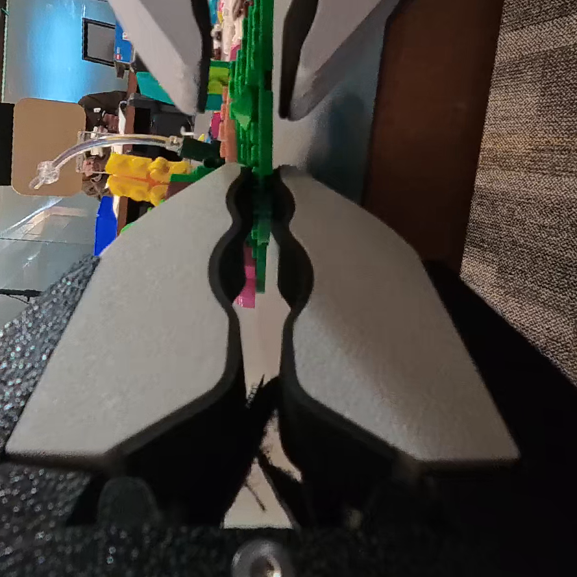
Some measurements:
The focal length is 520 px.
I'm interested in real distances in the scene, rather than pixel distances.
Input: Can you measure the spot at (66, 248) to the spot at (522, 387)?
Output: Approximately 4.293 m.
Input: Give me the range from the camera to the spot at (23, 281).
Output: Approximately 3.960 m.
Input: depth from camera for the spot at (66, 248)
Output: Approximately 3.968 m.
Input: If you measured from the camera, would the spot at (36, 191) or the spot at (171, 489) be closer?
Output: The spot at (171, 489).
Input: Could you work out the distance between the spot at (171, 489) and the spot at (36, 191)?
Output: Approximately 1.939 m.
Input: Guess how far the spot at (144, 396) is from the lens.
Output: Approximately 0.072 m.
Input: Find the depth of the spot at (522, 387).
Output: Approximately 0.077 m.
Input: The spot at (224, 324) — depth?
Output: Approximately 0.083 m.
